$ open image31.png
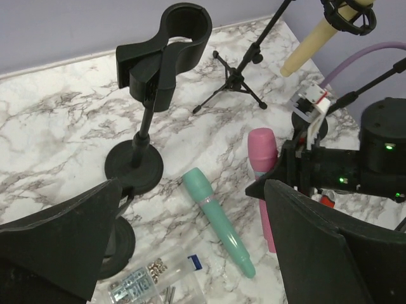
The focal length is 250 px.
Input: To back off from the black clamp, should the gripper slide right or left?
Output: left
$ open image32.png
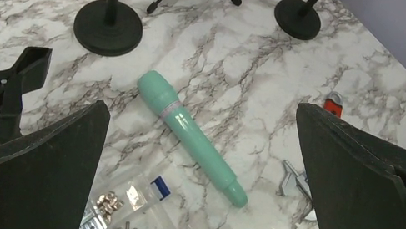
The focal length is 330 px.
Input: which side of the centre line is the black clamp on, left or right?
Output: left
